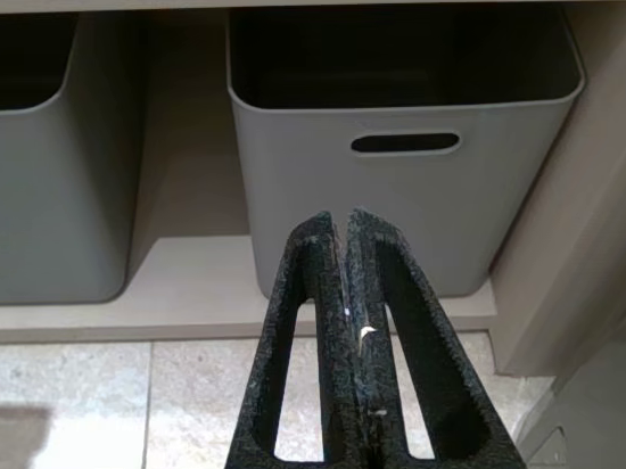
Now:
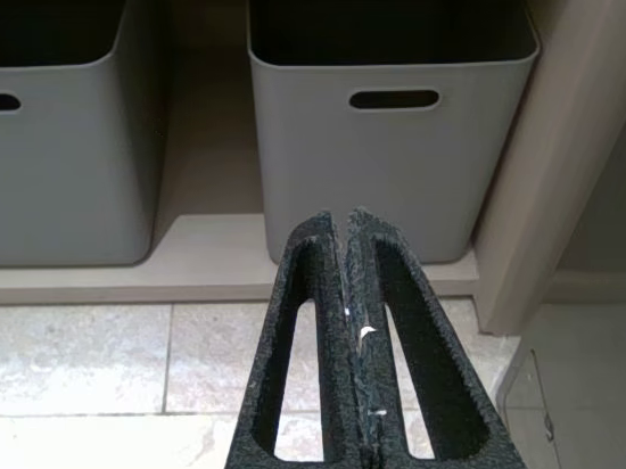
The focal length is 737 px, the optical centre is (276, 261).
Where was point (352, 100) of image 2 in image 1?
[354, 145]
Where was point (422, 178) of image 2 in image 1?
[436, 218]
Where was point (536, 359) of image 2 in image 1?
[565, 437]
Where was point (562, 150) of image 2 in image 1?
[607, 208]
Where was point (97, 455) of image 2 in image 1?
out of view
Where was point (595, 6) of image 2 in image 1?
out of view
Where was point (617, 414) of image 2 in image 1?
out of view
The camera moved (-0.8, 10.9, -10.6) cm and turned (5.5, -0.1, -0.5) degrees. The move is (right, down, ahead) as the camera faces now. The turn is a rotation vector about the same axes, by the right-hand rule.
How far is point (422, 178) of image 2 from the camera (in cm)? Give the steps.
In image 1: (436, 218)
Lens distortion: small
Corrected for the turn = (436, 218) rotated by (-5.5, 0.1, 0.5) degrees = (437, 290)
Parallax in y = 290 − 178 = 112 px
Pixels from centre = 290 − 261 = 29 px
Depth = (focal length × move down − pixels from centre × move ahead) / parallax = (737 × 10.9 − 29 × (-10.6)) / 112 = (8033.3 − (-307.4)) / 112 = 8340.7 / 112 = 74.5 cm
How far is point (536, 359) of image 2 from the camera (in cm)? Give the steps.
In image 1: (565, 437)
Lens distortion: small
Corrected for the turn = (565, 437) rotated by (-5.5, 0.1, 0.5) degrees = (573, 517)
Parallax in y = 517 − 359 = 158 px
Pixels from centre = 517 − 261 = 256 px
Depth = (focal length × move down − pixels from centre × move ahead) / parallax = (737 × 10.9 − 256 × (-10.6)) / 158 = (8033.3 − (-2713.6)) / 158 = 10746.9 / 158 = 68.0 cm
